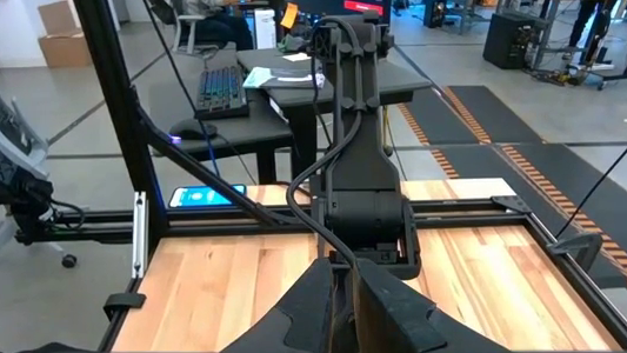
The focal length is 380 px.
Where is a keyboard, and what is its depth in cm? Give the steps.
Pixel: (222, 100)
Opposite edges: (198, 95), (243, 90)
Span in the image = √((243 − 198)² + (95 − 90)²) = 45 px
True span ≈ 13.7 cm
Distance from the camera = focal length × true span / span in the image = 380 × 13.7 / 45 = 115.7 cm
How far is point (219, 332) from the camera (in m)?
0.562
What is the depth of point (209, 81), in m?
1.251
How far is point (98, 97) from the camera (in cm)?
392.1
